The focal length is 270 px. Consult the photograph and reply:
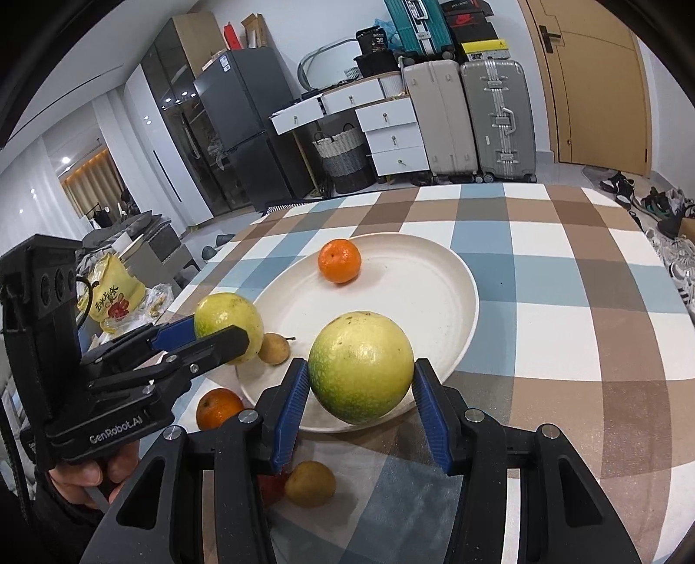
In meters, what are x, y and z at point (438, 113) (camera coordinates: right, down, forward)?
(0.496, -1.190, 1.337)

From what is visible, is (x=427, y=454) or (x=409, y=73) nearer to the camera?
(x=427, y=454)

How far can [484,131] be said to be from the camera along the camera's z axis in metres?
1.286

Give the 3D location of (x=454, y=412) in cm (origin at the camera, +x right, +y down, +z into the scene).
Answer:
(3.2, 3.9, 8.2)

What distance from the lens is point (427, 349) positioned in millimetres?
209

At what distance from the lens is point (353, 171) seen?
6.448 feet

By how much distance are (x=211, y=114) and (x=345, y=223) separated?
2.540 metres

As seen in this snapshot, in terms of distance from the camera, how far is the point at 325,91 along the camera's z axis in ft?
4.767

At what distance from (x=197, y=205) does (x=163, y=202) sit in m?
0.722

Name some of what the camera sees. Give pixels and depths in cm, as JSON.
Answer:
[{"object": "stem", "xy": [290, 338], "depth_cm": 25.3}]

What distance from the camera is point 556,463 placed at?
50 millimetres

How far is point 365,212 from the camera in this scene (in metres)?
0.438

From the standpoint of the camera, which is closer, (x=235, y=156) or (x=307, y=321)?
(x=307, y=321)

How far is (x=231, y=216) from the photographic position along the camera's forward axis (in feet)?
9.728

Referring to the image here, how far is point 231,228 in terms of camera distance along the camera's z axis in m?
2.523

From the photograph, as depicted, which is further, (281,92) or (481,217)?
(281,92)

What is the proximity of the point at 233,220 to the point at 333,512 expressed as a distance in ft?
10.450

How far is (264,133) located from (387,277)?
2246mm
